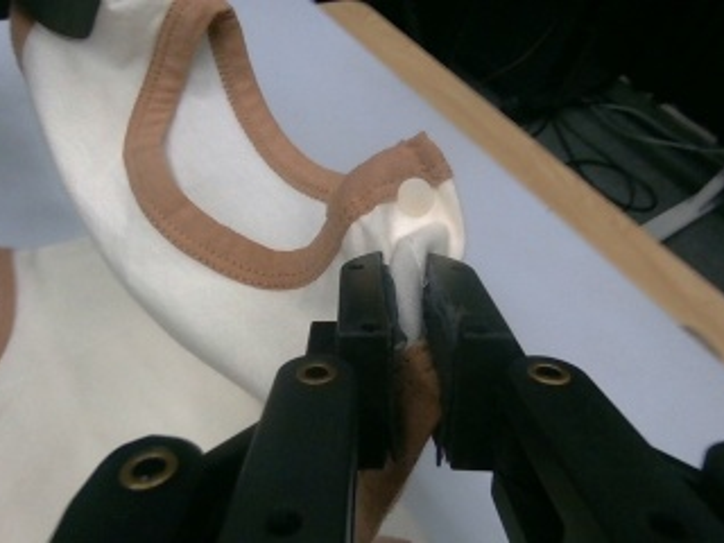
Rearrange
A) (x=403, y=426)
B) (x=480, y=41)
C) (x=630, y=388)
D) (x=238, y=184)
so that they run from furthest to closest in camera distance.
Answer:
(x=480, y=41) → (x=630, y=388) → (x=238, y=184) → (x=403, y=426)

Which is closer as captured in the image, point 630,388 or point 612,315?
point 630,388

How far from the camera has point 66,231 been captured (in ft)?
0.99

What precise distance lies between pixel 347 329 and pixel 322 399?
15 millimetres

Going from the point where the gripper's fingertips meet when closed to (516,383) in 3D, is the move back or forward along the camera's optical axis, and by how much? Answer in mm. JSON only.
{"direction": "back", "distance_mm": 45}

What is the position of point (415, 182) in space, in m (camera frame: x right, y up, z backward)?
(0.011, 0.018, -0.100)

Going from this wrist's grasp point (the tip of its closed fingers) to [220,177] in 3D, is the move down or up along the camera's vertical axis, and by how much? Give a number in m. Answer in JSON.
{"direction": "up", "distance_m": 0.035}

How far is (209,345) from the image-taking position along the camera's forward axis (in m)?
0.14

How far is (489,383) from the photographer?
75mm

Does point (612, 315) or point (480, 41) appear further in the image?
point (480, 41)

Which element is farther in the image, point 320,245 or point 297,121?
point 297,121

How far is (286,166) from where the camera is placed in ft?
0.49

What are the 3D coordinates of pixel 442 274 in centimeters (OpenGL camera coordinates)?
(1.5, -0.1, -9.4)

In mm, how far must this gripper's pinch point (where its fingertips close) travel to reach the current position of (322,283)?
22

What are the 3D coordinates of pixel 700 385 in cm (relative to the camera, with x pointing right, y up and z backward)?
(23.0, -7.8, -33.6)

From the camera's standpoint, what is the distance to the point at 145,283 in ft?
0.44

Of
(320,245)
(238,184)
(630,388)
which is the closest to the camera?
(320,245)

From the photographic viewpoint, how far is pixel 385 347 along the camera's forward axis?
2.99 inches

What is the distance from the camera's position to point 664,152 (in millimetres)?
1766

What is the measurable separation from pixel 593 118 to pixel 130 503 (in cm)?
206.7

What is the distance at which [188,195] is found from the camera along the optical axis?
141mm

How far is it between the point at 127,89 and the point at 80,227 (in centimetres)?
19.1

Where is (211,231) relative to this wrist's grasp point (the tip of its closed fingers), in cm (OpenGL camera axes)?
(-4.9, 1.7, -2.2)

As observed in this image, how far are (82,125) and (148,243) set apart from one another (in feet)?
0.16

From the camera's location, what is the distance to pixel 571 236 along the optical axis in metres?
0.41

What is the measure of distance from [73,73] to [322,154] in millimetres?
260

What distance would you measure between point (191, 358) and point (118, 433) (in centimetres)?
5.1
